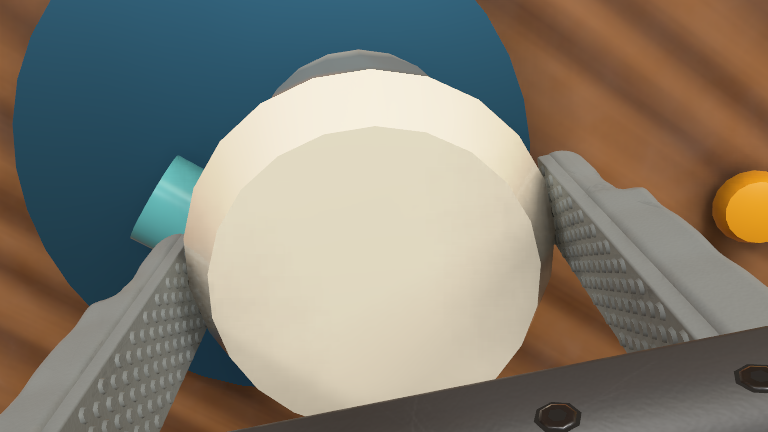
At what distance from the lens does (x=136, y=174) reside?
321 millimetres

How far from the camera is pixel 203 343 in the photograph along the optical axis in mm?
360

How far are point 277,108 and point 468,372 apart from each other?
0.08 m

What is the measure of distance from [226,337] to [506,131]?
86mm

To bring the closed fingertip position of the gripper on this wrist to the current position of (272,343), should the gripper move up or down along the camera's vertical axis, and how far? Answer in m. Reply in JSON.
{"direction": "down", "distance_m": 0.027}

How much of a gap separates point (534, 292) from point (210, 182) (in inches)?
3.29

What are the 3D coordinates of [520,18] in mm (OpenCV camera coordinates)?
(71, -103, 334)

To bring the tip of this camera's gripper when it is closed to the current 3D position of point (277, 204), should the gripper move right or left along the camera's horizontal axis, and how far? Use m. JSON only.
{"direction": "left", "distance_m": 0.021}

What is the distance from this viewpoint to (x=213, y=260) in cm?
14.9

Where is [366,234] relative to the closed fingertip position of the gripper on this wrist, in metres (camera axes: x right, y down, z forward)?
(0.000, 0.000, -0.037)

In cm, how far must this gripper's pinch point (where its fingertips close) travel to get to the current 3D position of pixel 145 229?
14.0

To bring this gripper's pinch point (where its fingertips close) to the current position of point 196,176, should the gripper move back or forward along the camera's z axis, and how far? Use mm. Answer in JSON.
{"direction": "forward", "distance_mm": 104}

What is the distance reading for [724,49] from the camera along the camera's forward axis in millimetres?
342

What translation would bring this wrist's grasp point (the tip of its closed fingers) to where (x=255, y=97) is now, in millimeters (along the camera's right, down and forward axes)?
(-58, -61, 121)

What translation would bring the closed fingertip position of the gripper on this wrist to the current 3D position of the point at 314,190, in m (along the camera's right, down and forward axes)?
(-0.012, -0.010, -0.041)

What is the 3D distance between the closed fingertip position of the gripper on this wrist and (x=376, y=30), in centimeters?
14.6

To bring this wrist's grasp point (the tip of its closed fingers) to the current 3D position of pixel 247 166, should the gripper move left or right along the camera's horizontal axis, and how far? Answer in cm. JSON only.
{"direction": "left", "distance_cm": 2.8}

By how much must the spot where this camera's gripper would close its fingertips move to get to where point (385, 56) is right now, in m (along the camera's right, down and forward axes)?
(0.004, -0.066, 0.062)

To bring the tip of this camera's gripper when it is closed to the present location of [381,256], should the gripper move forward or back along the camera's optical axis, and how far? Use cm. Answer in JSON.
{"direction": "back", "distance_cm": 3.5}

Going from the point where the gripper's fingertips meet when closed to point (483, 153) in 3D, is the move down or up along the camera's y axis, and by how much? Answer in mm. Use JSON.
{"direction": "up", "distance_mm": 19}
